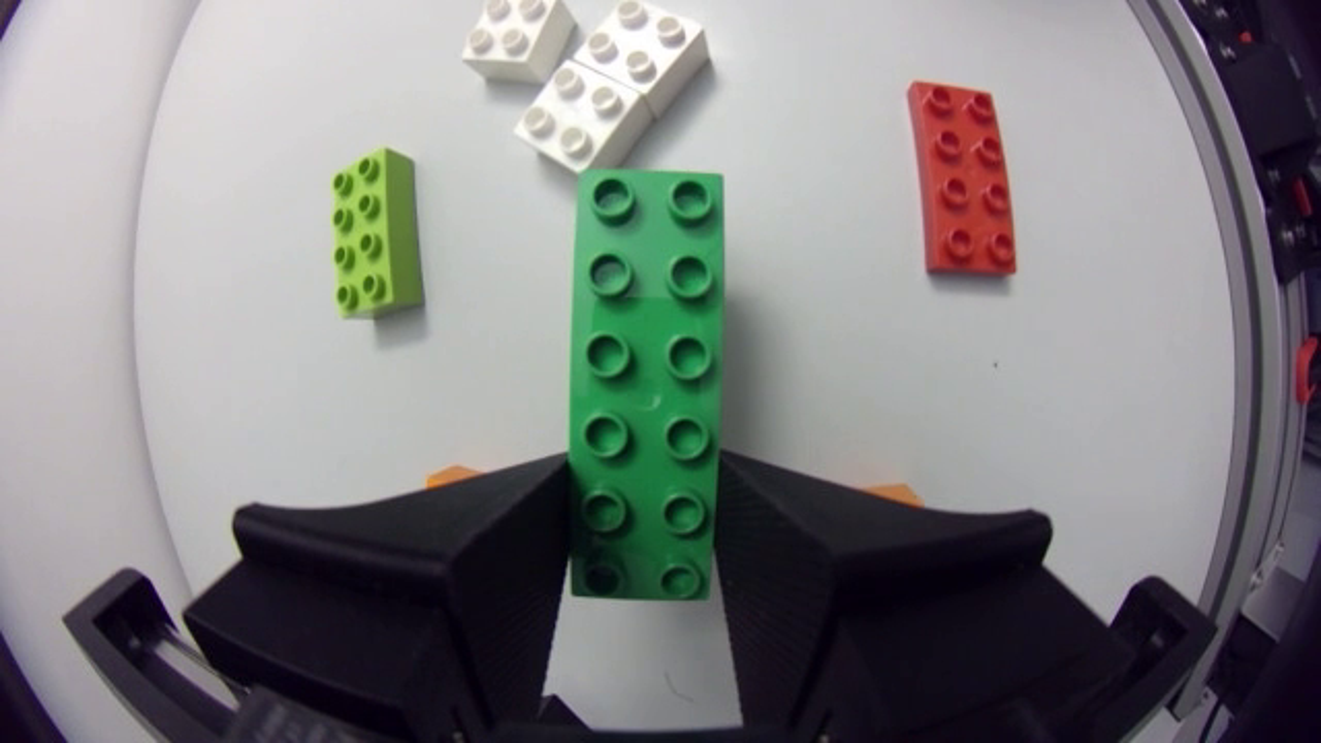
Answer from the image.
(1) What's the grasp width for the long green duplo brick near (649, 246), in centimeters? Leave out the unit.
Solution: 3
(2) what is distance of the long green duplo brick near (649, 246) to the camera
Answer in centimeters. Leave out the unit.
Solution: 9
